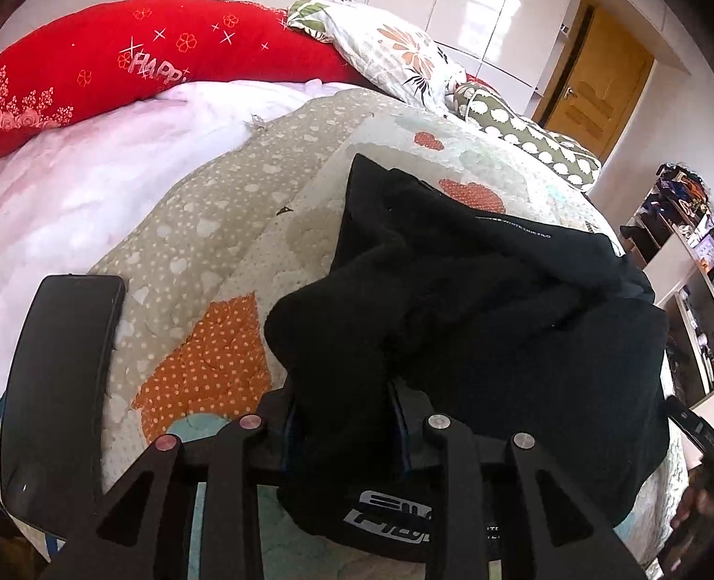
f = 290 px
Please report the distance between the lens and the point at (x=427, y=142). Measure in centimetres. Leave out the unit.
36.4
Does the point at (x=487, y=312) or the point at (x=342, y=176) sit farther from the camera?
point at (x=342, y=176)
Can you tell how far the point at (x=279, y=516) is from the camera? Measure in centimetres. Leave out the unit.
8.9
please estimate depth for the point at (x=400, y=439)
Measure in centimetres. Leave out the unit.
7.6
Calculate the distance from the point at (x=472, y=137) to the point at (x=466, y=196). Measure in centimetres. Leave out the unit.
28.3
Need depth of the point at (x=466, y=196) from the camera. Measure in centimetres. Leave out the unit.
30.1
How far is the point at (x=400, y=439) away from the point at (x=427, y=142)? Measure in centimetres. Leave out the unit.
39.3
